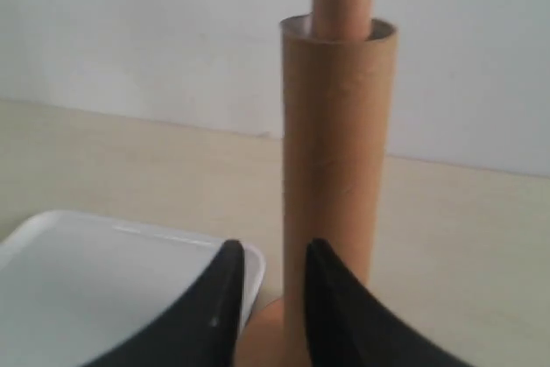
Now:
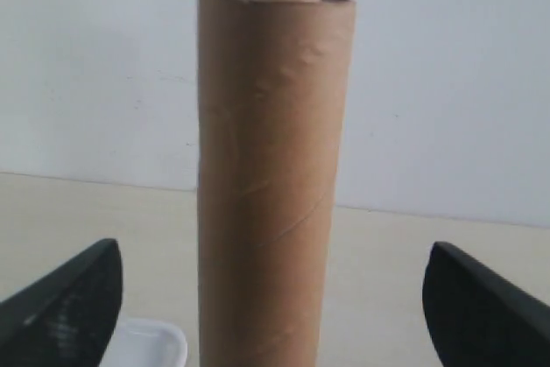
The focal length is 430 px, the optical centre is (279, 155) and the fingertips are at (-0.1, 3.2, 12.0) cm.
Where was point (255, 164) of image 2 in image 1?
[323, 146]
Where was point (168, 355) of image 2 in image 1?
[250, 269]
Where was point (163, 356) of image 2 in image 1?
[246, 269]
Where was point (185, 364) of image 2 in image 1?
[263, 277]
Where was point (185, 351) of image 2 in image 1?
[263, 268]
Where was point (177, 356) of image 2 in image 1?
[257, 270]
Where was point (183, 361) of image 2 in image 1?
[261, 275]
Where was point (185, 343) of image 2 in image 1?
[263, 262]
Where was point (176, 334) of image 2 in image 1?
[256, 253]
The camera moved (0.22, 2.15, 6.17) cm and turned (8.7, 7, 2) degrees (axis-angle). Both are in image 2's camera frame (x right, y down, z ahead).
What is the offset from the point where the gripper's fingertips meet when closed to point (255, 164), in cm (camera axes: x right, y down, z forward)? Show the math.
Same point in image 1: (323, 146)
Lens distortion: small
With the camera's turn undone = (323, 146) rotated by (-8.7, -7, -2) degrees = (271, 211)
Disparity in y = 211 − 164 = 47 px
Pixels from centre = 211 − 155 = 56 px
Depth = (focal length × move down − pixels from centre × move ahead) ÷ disparity = (430 × 2.15 − 56 × 6.17) ÷ 47 = (924.5 − 345.52) ÷ 47 = 578.98 ÷ 47 = 12.3 cm
Right of the camera = (x − centre x) × depth ÷ focal length = (255 − 279) × 12.3 ÷ 430 = -0.7 cm
Down from the camera = (y − centre y) × depth ÷ focal length = (164 − 155) × 12.3 ÷ 430 = 0.3 cm
From the fingertips = (right, down, depth) − fingertips = (-0.7, 0.3, 12.3) − (-0.1, 3.2, 12.0) = (-0.6, -2.9, 0.3) cm
Between the fingers? no
